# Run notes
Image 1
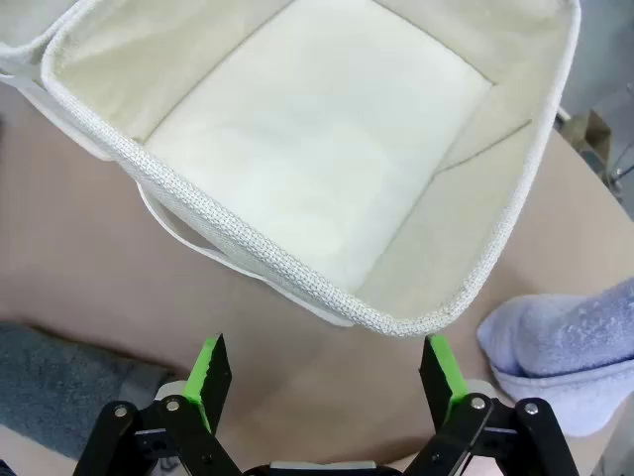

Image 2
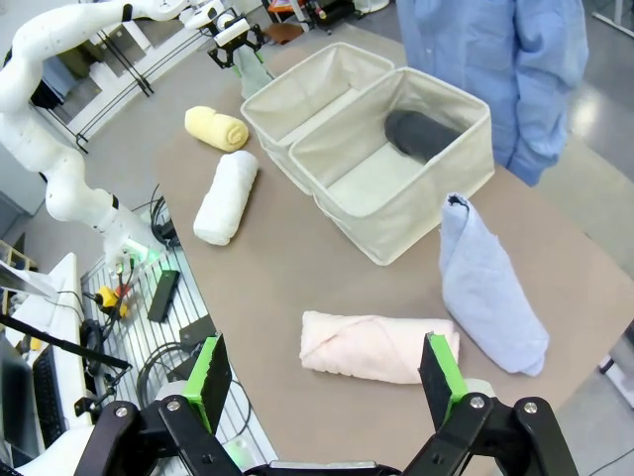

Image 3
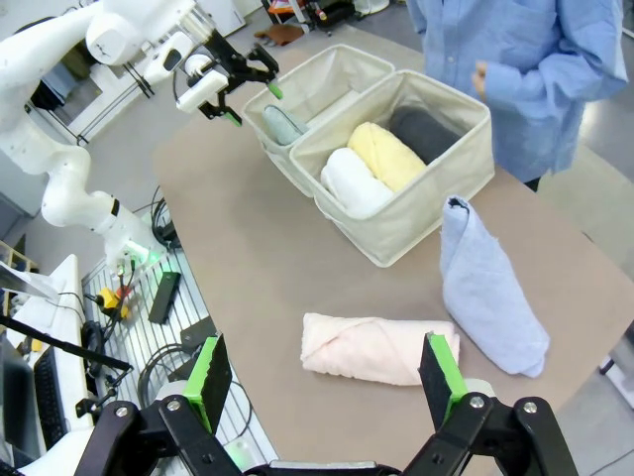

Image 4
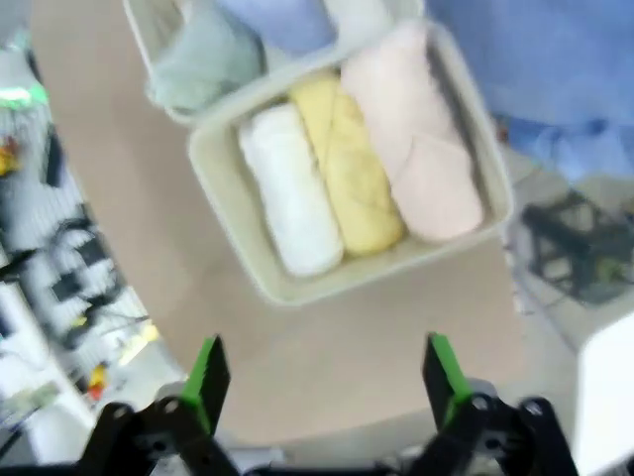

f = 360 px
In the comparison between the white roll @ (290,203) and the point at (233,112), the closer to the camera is the point at (233,112).
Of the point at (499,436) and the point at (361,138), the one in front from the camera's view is the point at (499,436).
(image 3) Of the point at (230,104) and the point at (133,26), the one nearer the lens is the point at (133,26).
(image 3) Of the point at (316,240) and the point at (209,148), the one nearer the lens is the point at (316,240).
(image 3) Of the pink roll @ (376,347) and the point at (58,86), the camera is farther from the point at (58,86).
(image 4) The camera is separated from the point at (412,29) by 28 cm.
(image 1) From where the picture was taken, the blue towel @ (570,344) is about 16 cm away.
